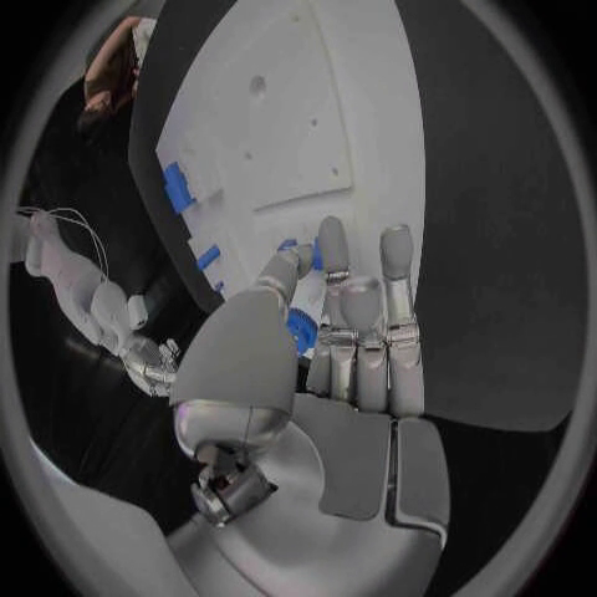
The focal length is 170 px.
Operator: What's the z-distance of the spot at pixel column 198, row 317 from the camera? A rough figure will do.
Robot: The camera is 115 centimetres from the spot at pixel column 198, row 317.
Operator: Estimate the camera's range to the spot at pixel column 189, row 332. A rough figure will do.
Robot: That's 108 centimetres.
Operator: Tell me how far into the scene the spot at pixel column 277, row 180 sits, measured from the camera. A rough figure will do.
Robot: Close to 13 centimetres.
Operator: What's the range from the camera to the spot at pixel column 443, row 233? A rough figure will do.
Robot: Maybe 10 centimetres.
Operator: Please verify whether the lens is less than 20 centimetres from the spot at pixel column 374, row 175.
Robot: Yes
